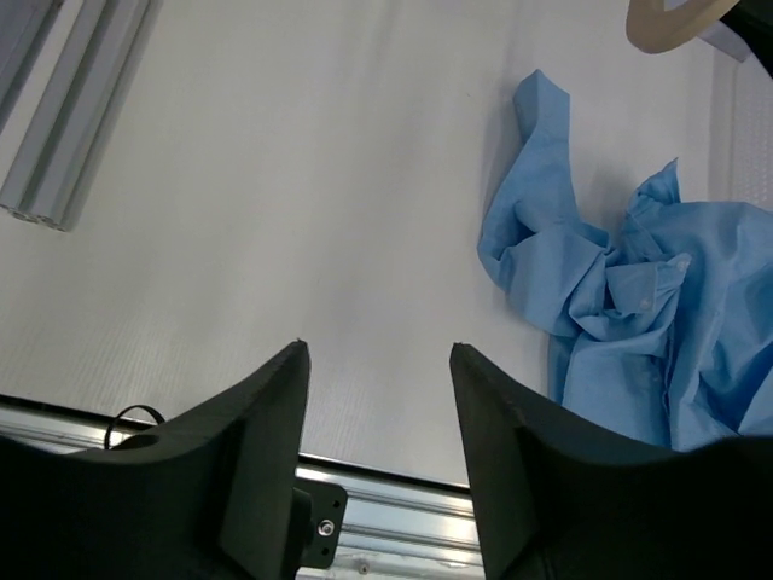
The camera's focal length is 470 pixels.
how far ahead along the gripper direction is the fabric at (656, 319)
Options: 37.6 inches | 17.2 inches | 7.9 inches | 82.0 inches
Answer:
7.9 inches
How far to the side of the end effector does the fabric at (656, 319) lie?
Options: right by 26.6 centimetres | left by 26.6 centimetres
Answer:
right by 26.6 centimetres
